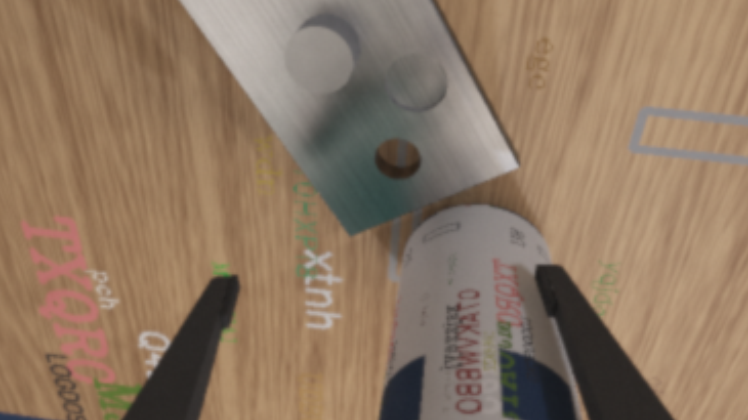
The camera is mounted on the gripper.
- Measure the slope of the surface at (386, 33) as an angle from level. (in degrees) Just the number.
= 0
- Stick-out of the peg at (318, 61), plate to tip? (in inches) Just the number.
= 0.5
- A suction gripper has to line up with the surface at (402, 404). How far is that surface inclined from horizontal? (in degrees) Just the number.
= 90
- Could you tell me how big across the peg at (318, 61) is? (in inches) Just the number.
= 0.8
